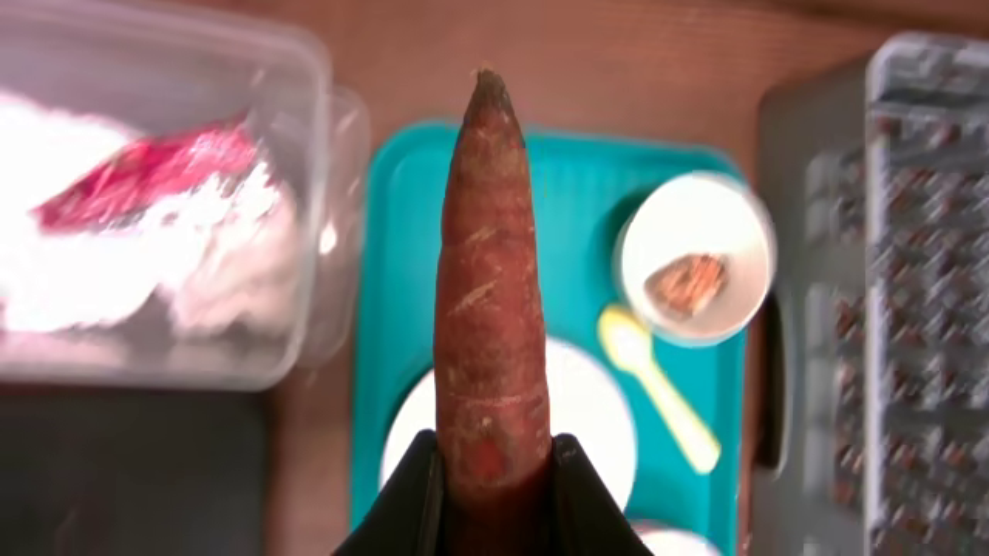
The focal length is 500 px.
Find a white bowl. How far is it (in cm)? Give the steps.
Location: (702, 215)
Endpoints: (640, 317), (757, 200)
Apparent size = sqrt((757 - 640)^2 + (317 - 200)^2) = 165 px
Real size: about 12.2 cm
Depth = focal length * real size / apparent size = 500 * 12.2 / 165 = 37.0 cm
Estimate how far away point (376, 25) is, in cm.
36.9
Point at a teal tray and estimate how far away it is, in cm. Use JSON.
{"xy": [595, 172], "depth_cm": 39.9}
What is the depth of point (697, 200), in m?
0.38
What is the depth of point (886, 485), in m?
0.45
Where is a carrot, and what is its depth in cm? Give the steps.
Location: (489, 339)
Endpoints: (436, 316), (541, 310)
Apparent size = sqrt((541 - 436)^2 + (316 - 310)^2) = 105 px
Real size: about 1.8 cm
Depth = focal length * real size / apparent size = 500 * 1.8 / 105 = 8.6 cm
